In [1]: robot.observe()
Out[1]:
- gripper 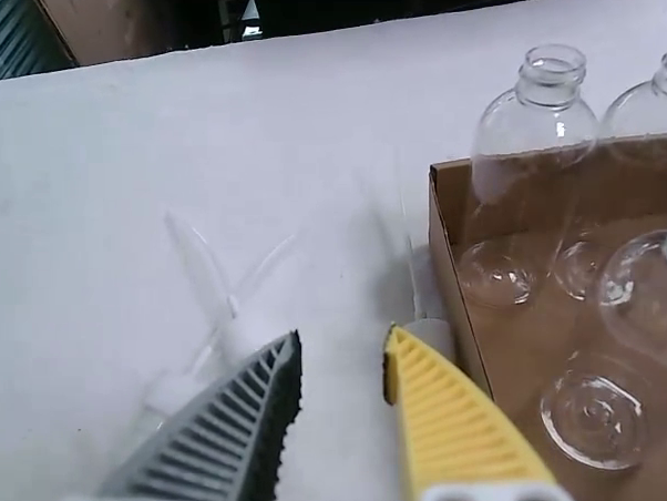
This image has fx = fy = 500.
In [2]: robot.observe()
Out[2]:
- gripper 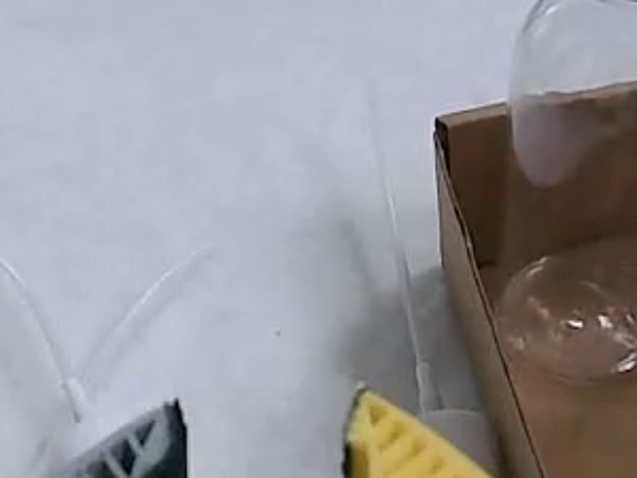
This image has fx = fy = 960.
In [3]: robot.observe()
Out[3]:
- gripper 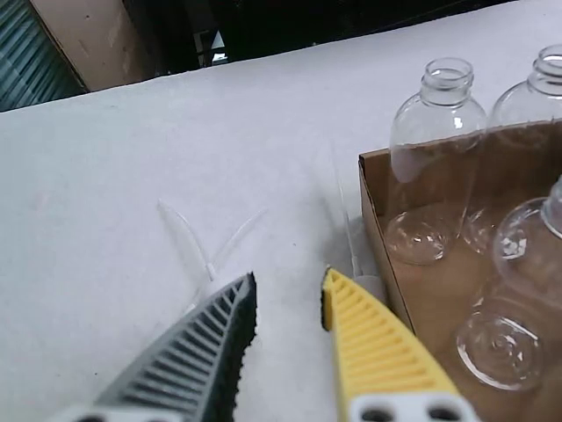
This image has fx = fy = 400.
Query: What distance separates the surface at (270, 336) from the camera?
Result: 8.6 in
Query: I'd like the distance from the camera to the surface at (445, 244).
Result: 9.1 in
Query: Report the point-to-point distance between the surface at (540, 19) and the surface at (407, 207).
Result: 11.6 in
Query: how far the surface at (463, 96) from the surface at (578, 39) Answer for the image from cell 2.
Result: 5.2 in
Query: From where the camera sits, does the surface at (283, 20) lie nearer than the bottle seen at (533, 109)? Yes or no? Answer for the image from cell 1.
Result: No
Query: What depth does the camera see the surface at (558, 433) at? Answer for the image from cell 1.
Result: 7.6 in
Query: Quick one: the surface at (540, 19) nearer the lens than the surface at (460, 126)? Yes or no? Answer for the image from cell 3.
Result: No
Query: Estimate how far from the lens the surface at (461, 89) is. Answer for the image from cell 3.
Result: 6.3 in
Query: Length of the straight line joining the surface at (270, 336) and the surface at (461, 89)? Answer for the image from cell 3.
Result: 6.0 in
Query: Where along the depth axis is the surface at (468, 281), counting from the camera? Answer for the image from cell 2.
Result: 8.5 in
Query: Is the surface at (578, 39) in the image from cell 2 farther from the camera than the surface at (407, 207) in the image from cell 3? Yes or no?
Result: No
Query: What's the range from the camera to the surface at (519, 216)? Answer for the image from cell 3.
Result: 5.3 in
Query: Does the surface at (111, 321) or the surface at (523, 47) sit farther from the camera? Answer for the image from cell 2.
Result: The surface at (111, 321)
